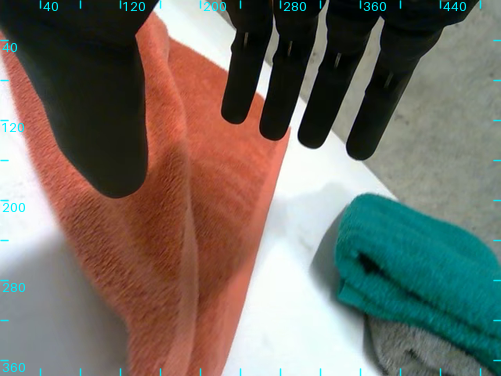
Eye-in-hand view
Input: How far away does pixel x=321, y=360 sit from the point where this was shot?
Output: It's roughly 22 centimeters from the lens.
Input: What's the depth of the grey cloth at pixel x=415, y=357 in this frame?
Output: That's 23 centimeters.
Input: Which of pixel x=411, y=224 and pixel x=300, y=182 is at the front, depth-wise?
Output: It looks like pixel x=411, y=224 is nearer.
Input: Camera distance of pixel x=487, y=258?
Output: Roughly 32 centimeters from the viewpoint.
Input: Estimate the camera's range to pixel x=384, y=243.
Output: Maybe 23 centimeters.
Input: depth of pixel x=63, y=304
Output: It's roughly 15 centimeters from the lens.
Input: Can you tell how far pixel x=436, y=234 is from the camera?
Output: Its depth is about 33 centimeters.
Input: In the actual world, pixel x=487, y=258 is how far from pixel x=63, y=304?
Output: approx 38 centimeters
